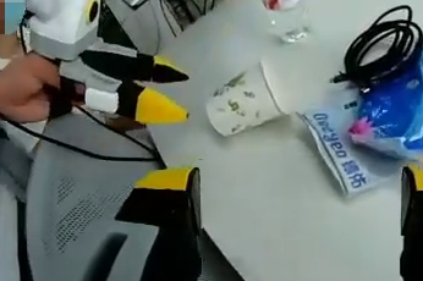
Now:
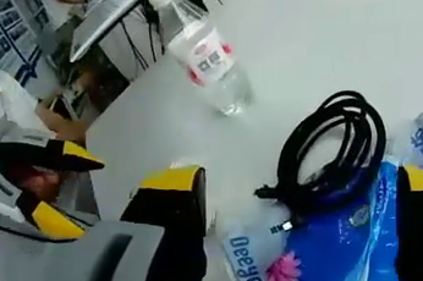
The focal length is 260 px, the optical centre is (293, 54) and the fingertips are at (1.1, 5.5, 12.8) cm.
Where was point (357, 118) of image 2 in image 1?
[404, 27]
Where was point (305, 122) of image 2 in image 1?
[361, 36]
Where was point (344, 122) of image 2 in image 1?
[394, 32]
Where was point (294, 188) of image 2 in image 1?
[360, 71]
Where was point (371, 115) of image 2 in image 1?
[413, 26]
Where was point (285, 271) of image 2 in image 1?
[361, 129]
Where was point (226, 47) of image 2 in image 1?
out of view
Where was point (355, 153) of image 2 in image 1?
[405, 42]
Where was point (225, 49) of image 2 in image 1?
out of view
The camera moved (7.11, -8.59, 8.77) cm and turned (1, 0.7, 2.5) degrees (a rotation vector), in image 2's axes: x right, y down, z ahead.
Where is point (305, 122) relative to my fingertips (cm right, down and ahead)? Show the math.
Same point in image 1: (361, 36)
Lens distortion: small
Corrected for the turn = (361, 36) rotated by (-1, -0.7, -2.5) degrees = (357, 38)
Disparity in y = 38 − 122 = -84 px
Pixels from centre = 38 − 54 = -16 px
Depth = (focal length × move down − pixels from centre × move ahead) / disparity = (260 × (-8.59) − (-16) × 8.77) / (-84) = (-2233.4 − (-140.32)) / (-84) = -2093.08 / (-84) = 24.9 cm
Right of the camera ≈ 1.2 cm
Down from the camera ≈ 6.8 cm
From the fingertips = (right, down, depth) − fingertips = (1.2, 6.8, 24.9) − (1.1, 5.5, 12.8) = (0.1, 1.3, 12.1) cm
Between the fingers? no
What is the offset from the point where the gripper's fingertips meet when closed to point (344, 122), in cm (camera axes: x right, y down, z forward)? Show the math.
Same point in image 1: (394, 32)
Lens distortion: small
Corrected for the turn = (394, 32) rotated by (-1, -0.7, -2.5) degrees = (389, 32)
Disparity in y = 32 − 122 = -90 px
Pixels from centre = 32 − 54 = -22 px
Depth = (focal length × move down − pixels from centre × move ahead) / disparity = (260 × (-8.59) − (-22) × 8.77) / (-90) = (-2233.4 − (-192.94)) / (-90) = -2040.46 / (-90) = 22.7 cm
Right of the camera ≈ 4.6 cm
Down from the camera ≈ 6.2 cm
From the fingertips = (right, down, depth) − fingertips = (4.6, 6.2, 22.7) − (1.1, 5.5, 12.8) = (3.5, 0.7, 9.9) cm
Between the fingers? no
